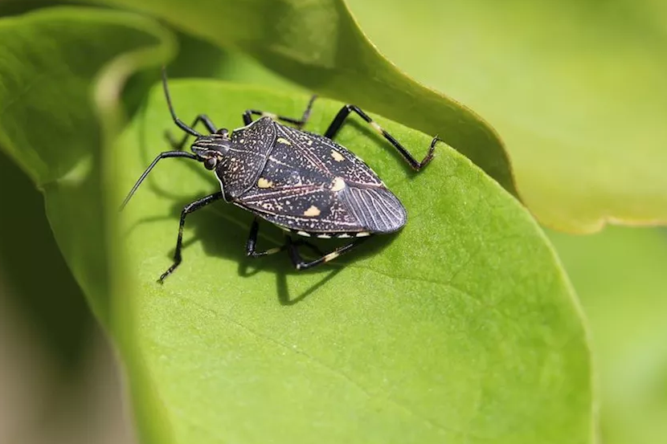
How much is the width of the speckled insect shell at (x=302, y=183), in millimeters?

I'd put it at 8 mm.

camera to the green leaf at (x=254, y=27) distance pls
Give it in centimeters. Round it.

I'd estimate 9 cm.

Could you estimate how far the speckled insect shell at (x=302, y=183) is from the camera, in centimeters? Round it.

The speckled insect shell at (x=302, y=183) sits about 11 cm away.

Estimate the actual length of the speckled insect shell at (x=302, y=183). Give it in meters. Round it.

Approximately 0.02 m.

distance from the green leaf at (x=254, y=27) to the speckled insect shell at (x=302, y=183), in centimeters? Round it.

They're about 2 cm apart.

